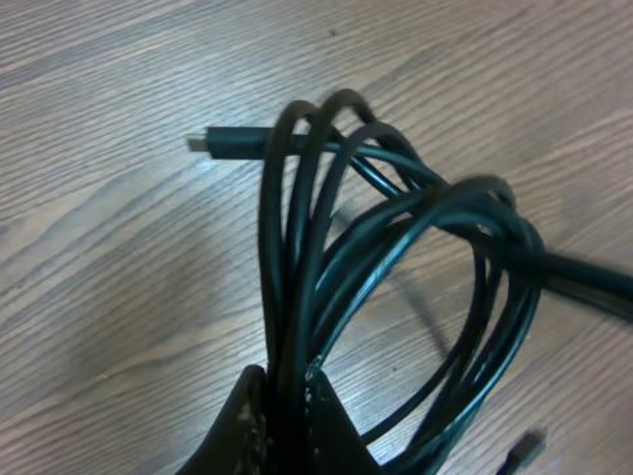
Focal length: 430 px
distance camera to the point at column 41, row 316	278 millimetres.
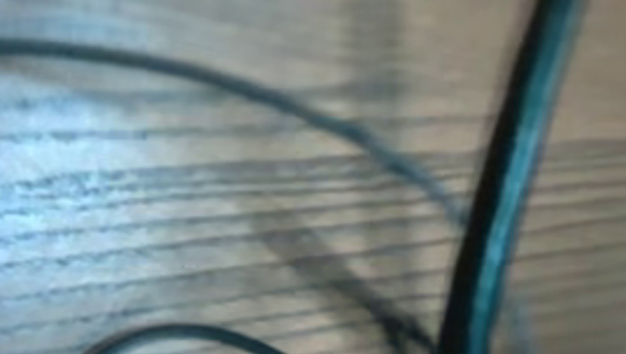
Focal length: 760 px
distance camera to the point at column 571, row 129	303 millimetres.
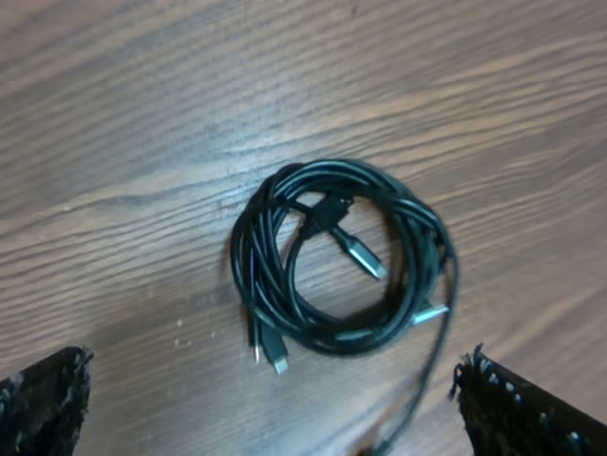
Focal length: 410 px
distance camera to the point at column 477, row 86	276 millimetres.
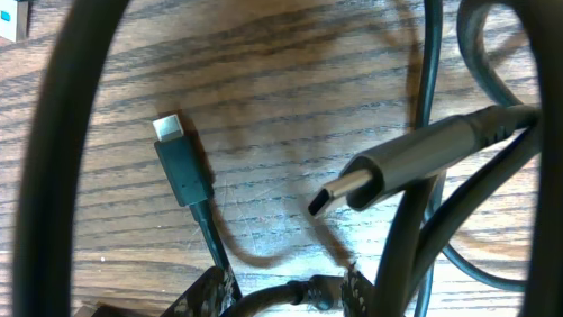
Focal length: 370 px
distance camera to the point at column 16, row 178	128 millimetres.
